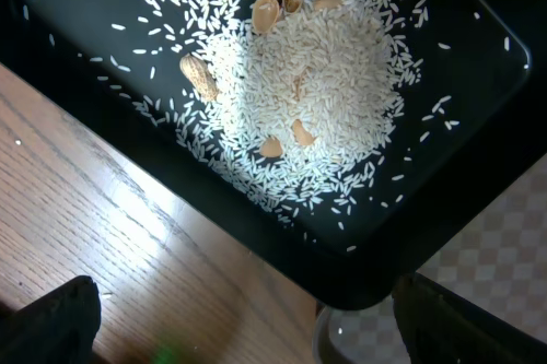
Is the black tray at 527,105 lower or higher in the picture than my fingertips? Higher.
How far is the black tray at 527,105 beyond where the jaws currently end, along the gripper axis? 11.8 centimetres.
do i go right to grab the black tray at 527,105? Yes.
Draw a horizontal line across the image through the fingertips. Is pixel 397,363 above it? No.
